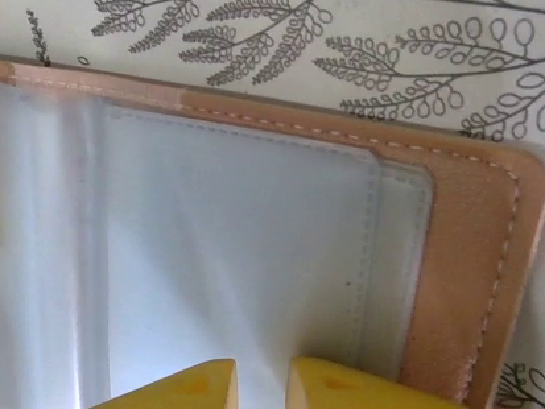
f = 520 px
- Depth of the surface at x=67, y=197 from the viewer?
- Close to 11 centimetres.
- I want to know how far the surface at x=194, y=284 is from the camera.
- Around 10 centimetres.
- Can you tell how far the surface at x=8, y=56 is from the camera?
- The depth is 12 centimetres.
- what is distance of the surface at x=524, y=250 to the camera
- 7 centimetres, roughly.
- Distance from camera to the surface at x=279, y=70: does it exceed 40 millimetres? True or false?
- true
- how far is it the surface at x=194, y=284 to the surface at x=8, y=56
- Around 7 centimetres.
